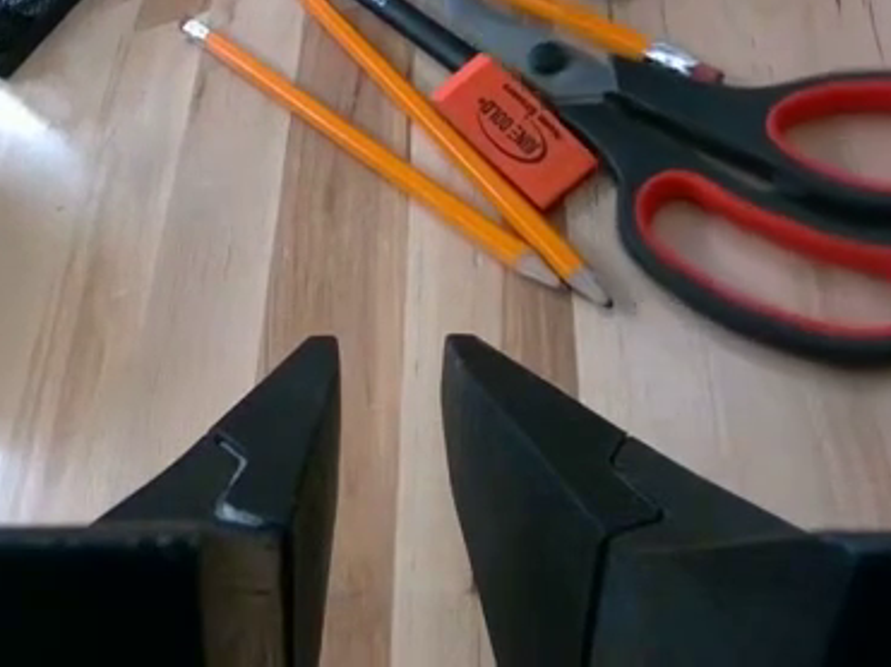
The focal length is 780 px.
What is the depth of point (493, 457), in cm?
8.1
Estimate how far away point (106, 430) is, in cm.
23.5
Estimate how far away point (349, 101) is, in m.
0.260
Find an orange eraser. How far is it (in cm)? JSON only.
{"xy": [517, 128], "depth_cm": 21.4}
